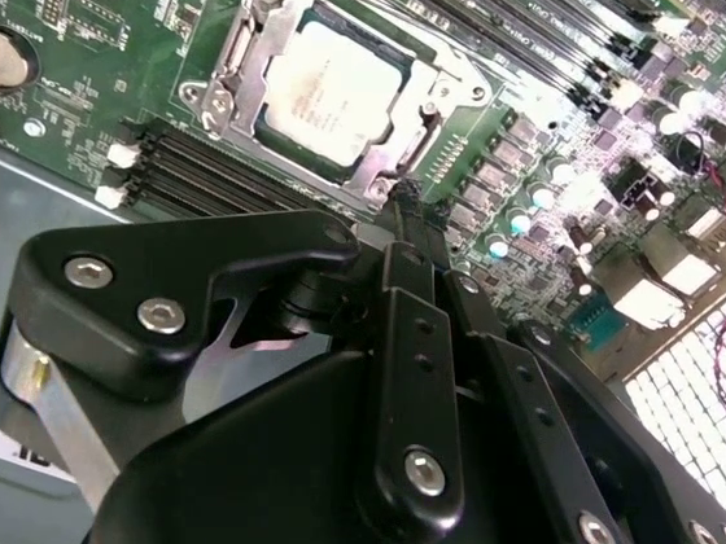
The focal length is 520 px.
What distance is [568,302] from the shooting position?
24.1 cm

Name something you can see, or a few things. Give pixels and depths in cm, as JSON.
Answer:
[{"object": "green motherboard", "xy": [113, 25], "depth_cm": 18.4}, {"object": "cpu cover", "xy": [248, 58], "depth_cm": 18.2}, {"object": "coin battery", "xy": [3, 61], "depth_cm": 18.8}]

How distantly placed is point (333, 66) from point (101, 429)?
0.148m

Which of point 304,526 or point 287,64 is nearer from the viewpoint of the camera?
point 304,526

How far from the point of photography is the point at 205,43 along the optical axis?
7.30 inches

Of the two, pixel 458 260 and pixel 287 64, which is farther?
pixel 458 260

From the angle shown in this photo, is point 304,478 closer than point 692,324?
Yes

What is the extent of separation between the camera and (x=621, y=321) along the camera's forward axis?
0.754 ft

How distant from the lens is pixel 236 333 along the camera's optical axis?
0.101 meters

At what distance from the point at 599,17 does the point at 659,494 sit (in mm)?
153

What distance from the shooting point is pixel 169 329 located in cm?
7.1

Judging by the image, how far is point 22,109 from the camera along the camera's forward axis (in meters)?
0.205

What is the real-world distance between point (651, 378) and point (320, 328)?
0.533 feet

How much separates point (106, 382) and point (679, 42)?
20.3 cm

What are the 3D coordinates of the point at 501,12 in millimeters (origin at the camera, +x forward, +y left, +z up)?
(171, -47, 89)

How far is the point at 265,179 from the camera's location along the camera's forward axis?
0.213 m

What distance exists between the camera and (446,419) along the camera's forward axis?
73mm

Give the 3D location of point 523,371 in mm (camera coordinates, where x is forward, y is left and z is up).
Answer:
(94, -29, -18)
